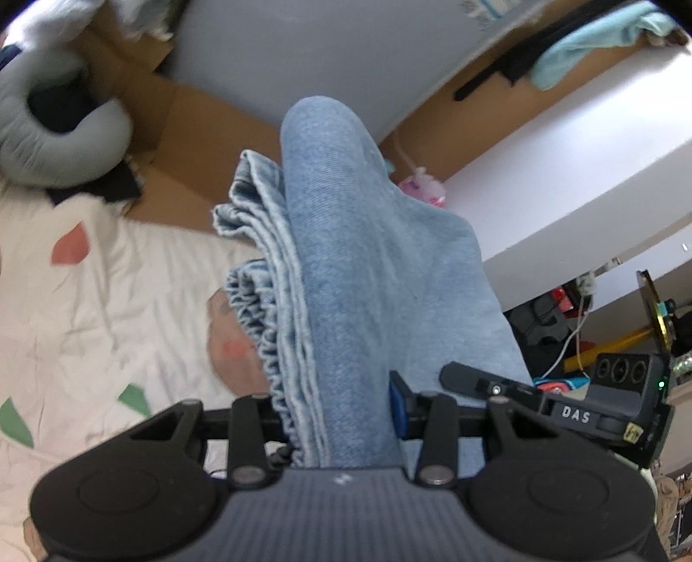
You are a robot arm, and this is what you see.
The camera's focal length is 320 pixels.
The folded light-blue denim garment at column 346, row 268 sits four inches from the camera.
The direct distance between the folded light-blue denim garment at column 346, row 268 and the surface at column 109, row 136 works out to twenty inches.
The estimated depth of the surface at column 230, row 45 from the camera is fifteen inches.
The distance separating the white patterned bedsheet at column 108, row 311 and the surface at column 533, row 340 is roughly forty-eight inches.
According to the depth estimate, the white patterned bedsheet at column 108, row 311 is fifteen inches from the camera.
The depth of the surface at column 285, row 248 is four inches.
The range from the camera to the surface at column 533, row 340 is thirty-nine inches.
